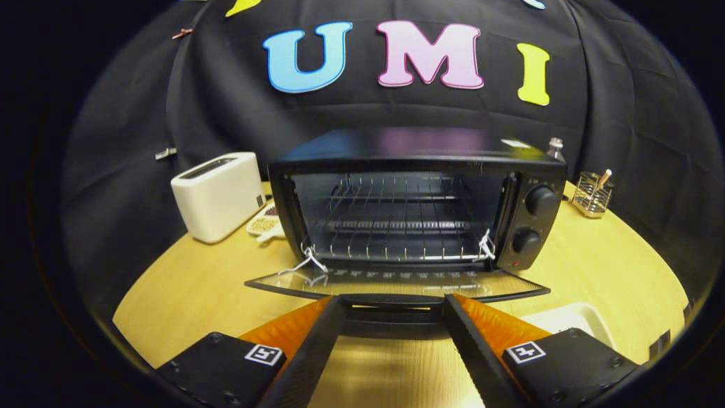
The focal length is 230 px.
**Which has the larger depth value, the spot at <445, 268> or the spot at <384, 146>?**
the spot at <445, 268>

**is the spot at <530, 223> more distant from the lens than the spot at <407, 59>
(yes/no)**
no

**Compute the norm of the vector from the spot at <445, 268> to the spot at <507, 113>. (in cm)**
70.0cm

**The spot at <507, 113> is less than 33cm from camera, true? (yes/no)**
no

